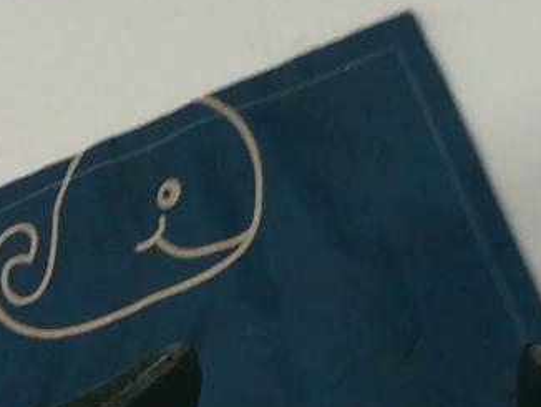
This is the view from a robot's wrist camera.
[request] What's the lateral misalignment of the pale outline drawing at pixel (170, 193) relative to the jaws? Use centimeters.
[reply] 12.3 cm to the left.
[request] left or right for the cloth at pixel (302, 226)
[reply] Should be left.
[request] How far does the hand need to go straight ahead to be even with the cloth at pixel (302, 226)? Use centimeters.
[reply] Looks like 20.4 cm.
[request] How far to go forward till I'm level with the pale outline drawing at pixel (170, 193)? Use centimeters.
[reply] Approximately 23.5 cm.
